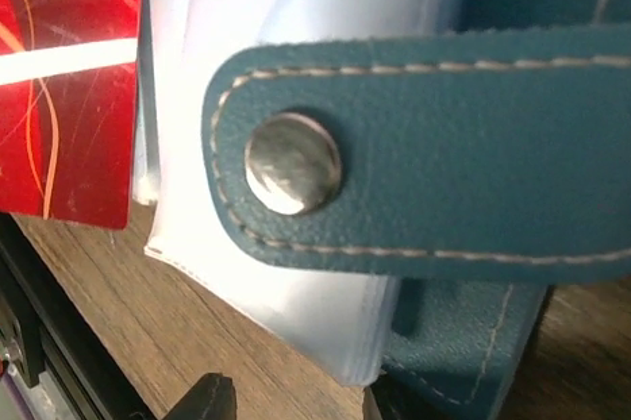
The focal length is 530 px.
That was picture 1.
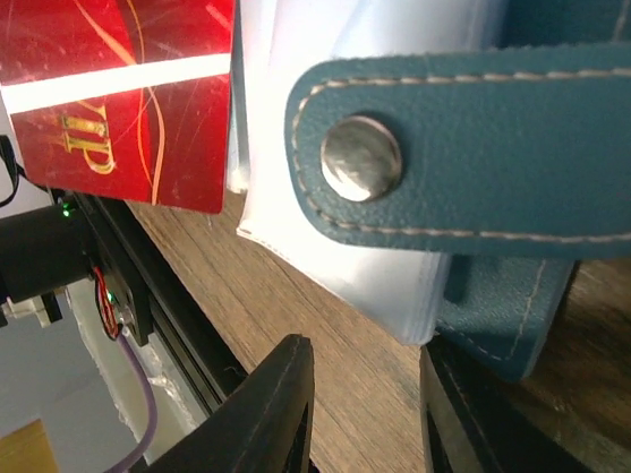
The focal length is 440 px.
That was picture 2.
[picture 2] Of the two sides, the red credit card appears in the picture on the left.
